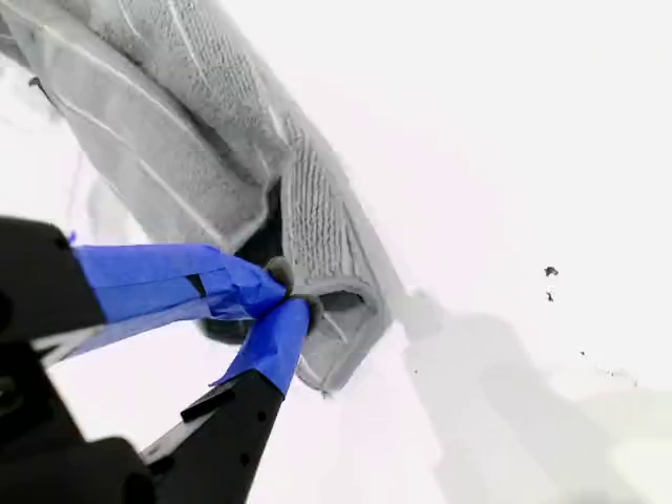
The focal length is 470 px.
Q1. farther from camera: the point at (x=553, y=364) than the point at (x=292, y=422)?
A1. No

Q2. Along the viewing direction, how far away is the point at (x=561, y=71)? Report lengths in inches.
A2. 5.8

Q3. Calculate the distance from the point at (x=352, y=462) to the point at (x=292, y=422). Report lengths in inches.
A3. 1.4

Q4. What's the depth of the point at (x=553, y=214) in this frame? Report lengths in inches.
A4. 6.1

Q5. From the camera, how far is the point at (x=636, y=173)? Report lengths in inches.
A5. 5.6

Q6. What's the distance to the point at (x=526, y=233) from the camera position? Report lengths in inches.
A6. 6.4

